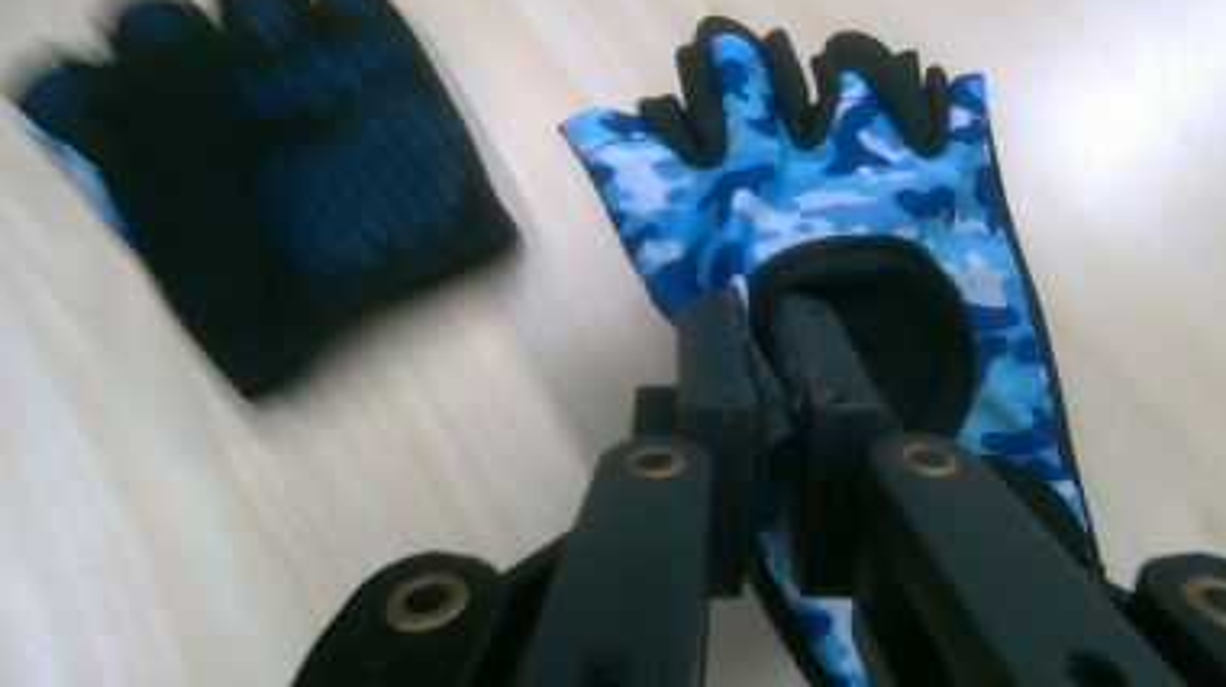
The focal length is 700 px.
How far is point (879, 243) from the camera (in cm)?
11.2
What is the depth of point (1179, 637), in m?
0.051
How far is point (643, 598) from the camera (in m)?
0.052
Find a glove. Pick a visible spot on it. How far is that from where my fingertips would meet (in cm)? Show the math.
Where the fingertips would meet: pixel (738, 340), depth ≈ 11.2 cm
Glove: pixel (262, 143), depth ≈ 17.5 cm
Ahead = object depth - fingertip depth = 17.5 - 11.2 = 6.3 cm
Right of the fingertips ≈ -11.4 cm
Down from the fingertips ≈ -4.6 cm
Straight-line distance = √(ahead² + right² + down²) = √(6.3² + (-11.4)² + (-4.6)²) = 13.8 cm
